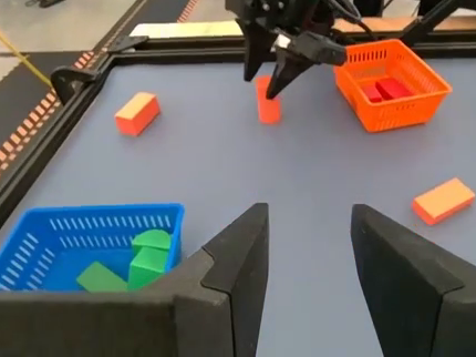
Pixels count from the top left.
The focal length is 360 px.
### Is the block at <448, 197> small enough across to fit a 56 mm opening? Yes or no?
Yes.

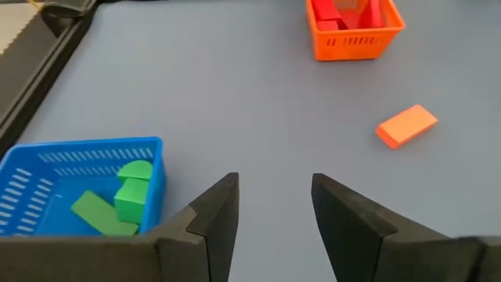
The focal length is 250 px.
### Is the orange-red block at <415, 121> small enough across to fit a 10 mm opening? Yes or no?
No.

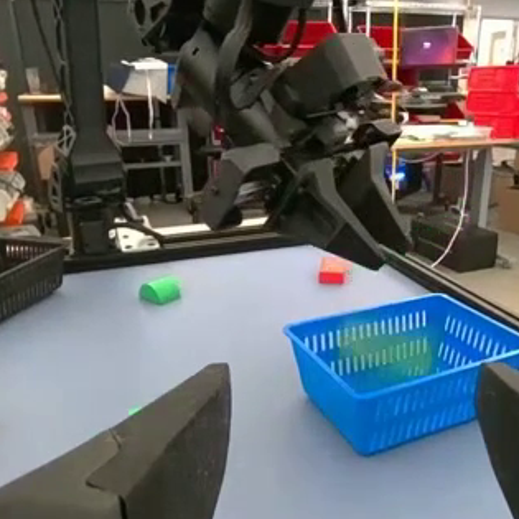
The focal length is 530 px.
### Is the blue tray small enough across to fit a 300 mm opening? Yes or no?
Yes.

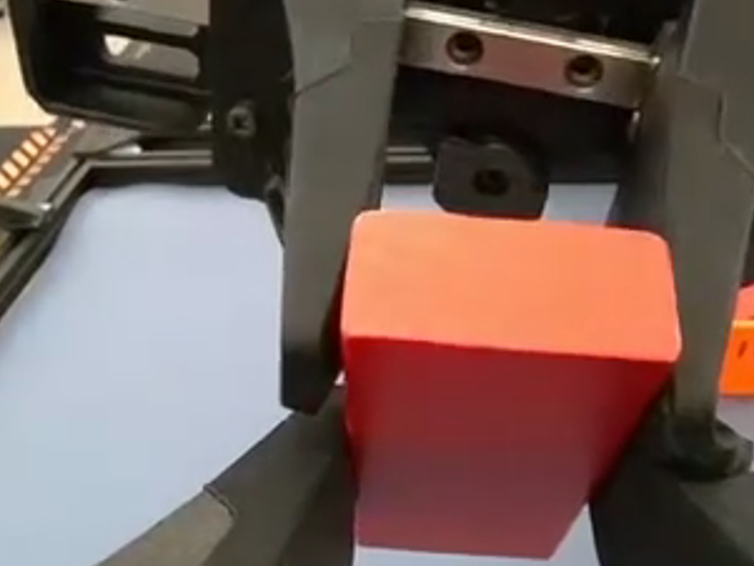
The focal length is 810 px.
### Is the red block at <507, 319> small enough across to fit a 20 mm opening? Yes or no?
No.

